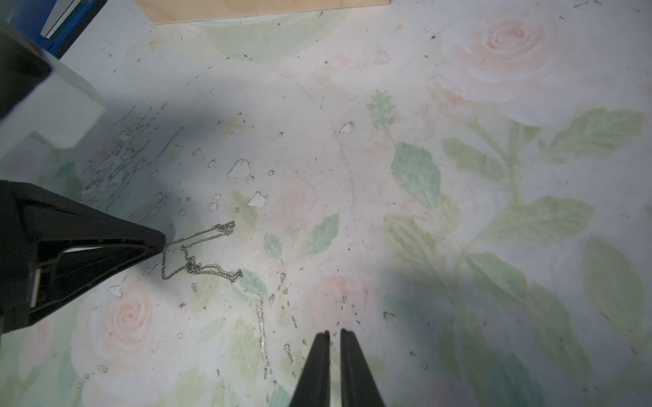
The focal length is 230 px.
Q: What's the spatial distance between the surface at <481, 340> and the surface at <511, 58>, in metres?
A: ~0.193 m
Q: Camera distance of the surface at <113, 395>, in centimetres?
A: ~17.1 cm
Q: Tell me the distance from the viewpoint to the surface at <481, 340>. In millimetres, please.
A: ~131 mm
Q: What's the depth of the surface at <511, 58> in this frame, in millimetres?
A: ~177 mm
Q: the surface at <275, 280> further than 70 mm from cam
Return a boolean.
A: true
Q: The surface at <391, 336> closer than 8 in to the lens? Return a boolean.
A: true
